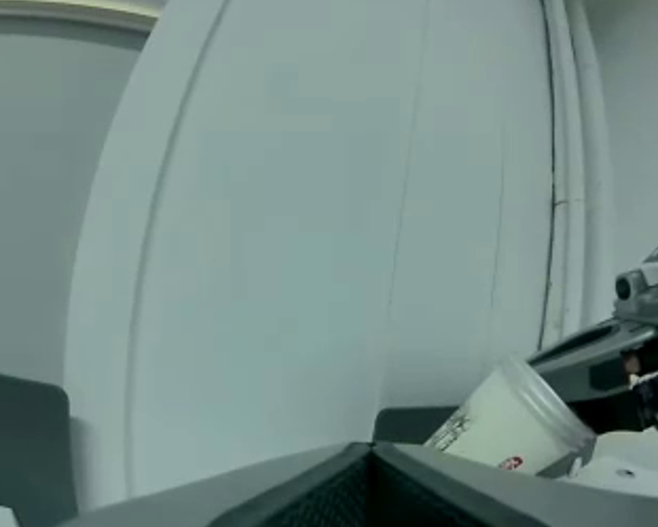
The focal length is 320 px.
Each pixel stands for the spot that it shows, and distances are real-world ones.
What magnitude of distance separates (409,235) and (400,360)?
0.257m

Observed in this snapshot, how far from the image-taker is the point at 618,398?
0.528 ft

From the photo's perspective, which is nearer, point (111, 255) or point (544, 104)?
point (111, 255)

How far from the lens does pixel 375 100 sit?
0.631 m

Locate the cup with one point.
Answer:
[513,420]

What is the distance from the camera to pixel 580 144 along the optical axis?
798 millimetres

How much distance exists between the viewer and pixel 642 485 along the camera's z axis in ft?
1.653

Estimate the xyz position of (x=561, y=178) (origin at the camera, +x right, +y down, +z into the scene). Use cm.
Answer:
(69.3, -27.3, 80.7)

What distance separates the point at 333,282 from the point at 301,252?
0.078 metres

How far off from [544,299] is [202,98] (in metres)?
0.969

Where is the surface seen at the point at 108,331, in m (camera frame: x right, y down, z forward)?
(-0.319, 0.091, 0.412)

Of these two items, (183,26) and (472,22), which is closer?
(183,26)

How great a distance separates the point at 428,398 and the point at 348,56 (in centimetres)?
75.3

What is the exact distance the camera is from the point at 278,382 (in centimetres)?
52.1

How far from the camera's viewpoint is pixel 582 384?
0.162 metres

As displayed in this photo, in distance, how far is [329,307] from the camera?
0.565 m

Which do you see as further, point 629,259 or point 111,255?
point 629,259

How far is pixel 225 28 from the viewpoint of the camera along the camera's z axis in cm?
52.6
